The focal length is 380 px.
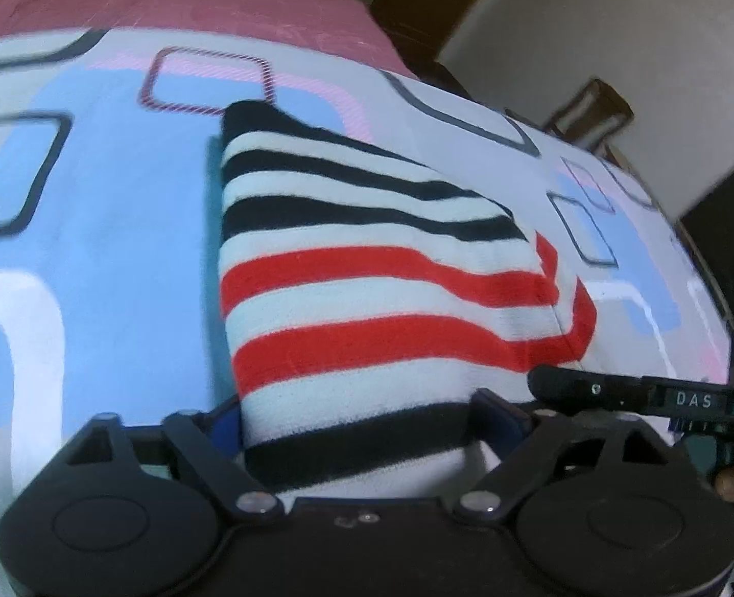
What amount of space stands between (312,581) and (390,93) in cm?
39.2

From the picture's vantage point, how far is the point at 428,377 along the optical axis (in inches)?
5.24

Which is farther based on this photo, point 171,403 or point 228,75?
point 228,75

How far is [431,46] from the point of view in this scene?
266.1 cm

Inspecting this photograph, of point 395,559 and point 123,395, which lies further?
point 123,395

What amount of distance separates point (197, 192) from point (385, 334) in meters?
0.12

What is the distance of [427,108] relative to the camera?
362 mm

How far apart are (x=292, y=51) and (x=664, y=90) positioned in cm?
219.8

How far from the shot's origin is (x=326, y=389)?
122 millimetres

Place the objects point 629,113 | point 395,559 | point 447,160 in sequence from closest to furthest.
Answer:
point 395,559 < point 447,160 < point 629,113

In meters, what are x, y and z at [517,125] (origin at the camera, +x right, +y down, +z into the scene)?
(0.224, -0.260, 0.495)

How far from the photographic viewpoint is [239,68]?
0.26 meters

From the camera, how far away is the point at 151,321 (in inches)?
5.21

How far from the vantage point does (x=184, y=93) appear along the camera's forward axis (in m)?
0.21

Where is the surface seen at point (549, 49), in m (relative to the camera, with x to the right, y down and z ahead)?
(1.246, -1.718, 1.962)

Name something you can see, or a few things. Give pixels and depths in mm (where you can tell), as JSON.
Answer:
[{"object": "bedsheet", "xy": [98, 263]}, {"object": "small knit garment", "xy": [379, 283]}, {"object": "pink cover", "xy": [226, 7], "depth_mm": 867}]

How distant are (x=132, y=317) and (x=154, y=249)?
0.114ft

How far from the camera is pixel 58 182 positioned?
5.36 inches
